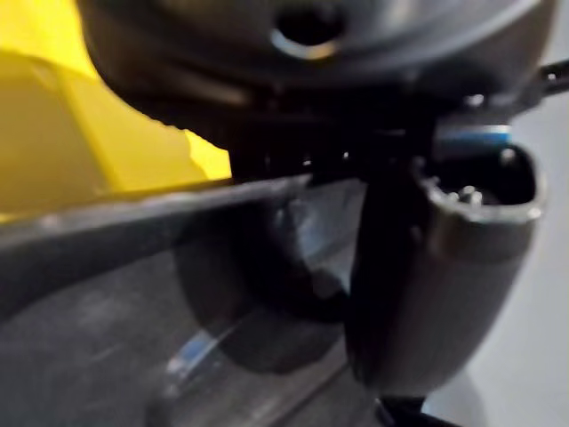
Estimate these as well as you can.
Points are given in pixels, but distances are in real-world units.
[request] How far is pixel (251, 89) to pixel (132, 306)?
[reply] about 5.3 centimetres
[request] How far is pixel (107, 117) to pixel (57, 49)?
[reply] about 3.2 centimetres
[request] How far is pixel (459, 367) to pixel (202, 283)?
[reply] about 6.2 centimetres
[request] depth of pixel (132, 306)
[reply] about 6.1 centimetres
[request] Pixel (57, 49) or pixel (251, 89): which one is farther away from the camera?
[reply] pixel (57, 49)
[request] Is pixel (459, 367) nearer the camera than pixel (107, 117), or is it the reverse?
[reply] pixel (459, 367)
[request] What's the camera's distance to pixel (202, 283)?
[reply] about 6.5 centimetres
